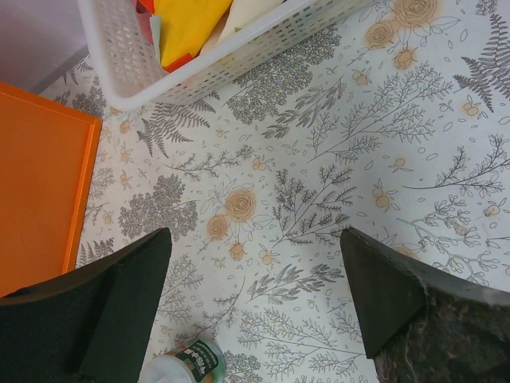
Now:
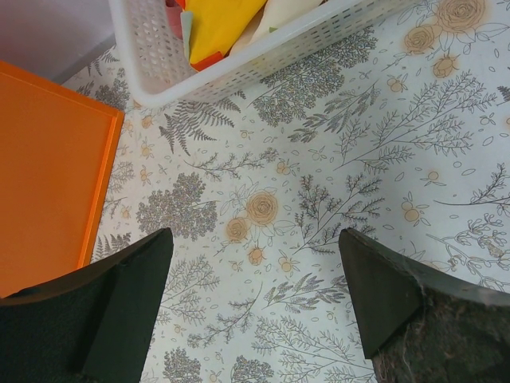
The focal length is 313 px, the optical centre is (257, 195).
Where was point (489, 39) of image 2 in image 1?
[443, 32]
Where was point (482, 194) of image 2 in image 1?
[446, 176]
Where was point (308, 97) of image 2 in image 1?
[279, 95]
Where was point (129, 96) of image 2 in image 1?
[106, 103]
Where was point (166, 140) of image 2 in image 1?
[145, 144]
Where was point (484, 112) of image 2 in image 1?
[443, 99]
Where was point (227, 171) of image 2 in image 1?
[205, 170]
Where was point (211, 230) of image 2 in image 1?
[192, 229]
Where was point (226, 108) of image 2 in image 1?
[201, 109]
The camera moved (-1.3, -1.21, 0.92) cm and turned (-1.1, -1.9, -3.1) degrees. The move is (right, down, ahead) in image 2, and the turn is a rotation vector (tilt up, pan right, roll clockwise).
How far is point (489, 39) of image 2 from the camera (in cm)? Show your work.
Match in image 1: (443, 32)
Lens distortion: small
Without the rotation = (443, 32) rotated by (1.1, 1.9, 3.1) degrees = (468, 32)
Shift in x = 468 − 489 = -21 px
Pixels from centre = 468 − 257 = 211 px
Depth = (focal length × move right − pixels from centre × move ahead) / shift = (313 × (-1.3) − 211 × 0.92) / (-21) = (-406.9 − 194.12) / (-21) = -601.02 / (-21) = 28.6 cm
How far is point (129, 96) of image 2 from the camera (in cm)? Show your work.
Match in image 1: (106, 103)
Lens distortion: small
Without the rotation = (106, 103) rotated by (1.1, 1.9, 3.1) degrees = (123, 90)
Shift in x = 123 − 129 = -6 px, too small to triangulate
Depth ≈ 46.6 cm
